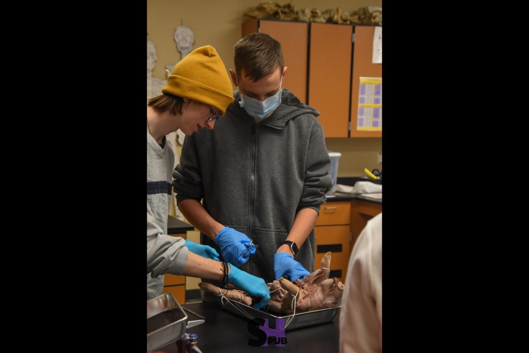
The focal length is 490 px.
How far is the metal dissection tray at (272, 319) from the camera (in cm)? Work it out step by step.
Edges: (218, 304), (338, 315)
Physical size ≈ 33.8 cm
Apparent size = sqrt((338 - 218)^2 + (315 - 304)^2) = 121 px
Depth = focal length * physical size / apparent size = 490 * 33.8 / 121 = 136.9 cm
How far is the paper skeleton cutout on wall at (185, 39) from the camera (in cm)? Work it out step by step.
Edges: (178, 25), (187, 54)
Physical size ≈ 26.5 cm
Apparent size = sqrt((187 - 178)^2 + (54 - 25)^2) = 30 px
Depth = focal length * physical size / apparent size = 490 * 26.5 / 30 = 432.8 cm
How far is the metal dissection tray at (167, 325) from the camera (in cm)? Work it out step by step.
Edges: (166, 292), (166, 346)
Physical size ≈ 11.1 cm
Apparent size = 346 - 292 = 54 px
Depth = focal length * physical size / apparent size = 490 * 11.1 / 54 = 100.7 cm
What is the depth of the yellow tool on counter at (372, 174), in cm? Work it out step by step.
Edges: (364, 173), (381, 175)
Physical size ≈ 16.1 cm
Apparent size = sqrt((381 - 364)^2 + (175 - 173)^2) = 17 px
Depth = focal length * physical size / apparent size = 490 * 16.1 / 17 = 464.1 cm
